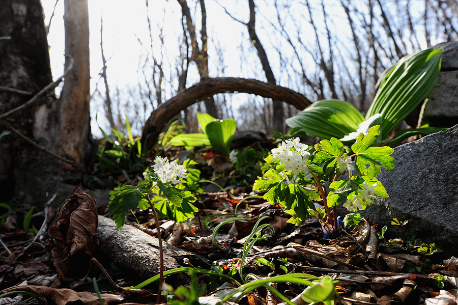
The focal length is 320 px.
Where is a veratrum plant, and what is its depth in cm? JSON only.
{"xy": [382, 107], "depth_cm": 57.7}
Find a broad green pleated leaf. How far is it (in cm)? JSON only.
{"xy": [405, 87], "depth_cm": 55.2}
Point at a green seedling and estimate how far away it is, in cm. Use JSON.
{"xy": [324, 170], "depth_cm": 29.6}
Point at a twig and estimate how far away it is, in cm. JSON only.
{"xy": [355, 271], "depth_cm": 27.5}
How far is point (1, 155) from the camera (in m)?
0.644
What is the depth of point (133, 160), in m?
0.767
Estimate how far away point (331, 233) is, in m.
0.329
